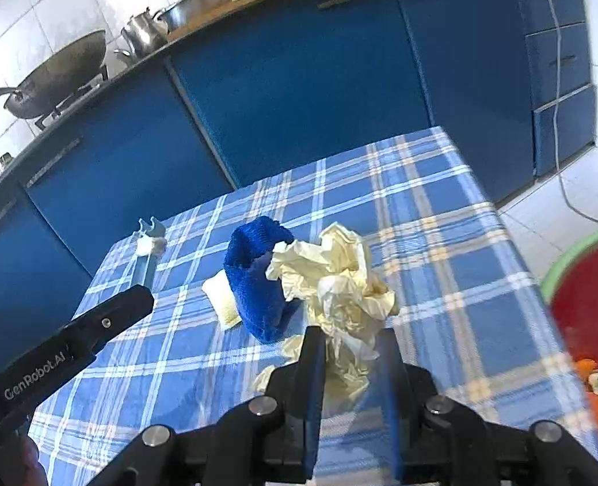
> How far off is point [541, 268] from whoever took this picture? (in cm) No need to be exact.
Depth: 79 centimeters.
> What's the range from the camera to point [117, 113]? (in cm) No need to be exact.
56 centimeters or so.
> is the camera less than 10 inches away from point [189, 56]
No
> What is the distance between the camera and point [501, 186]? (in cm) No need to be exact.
94 centimeters.
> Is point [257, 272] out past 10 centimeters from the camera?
Yes
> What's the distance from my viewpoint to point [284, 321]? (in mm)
Roughly 275 millimeters.
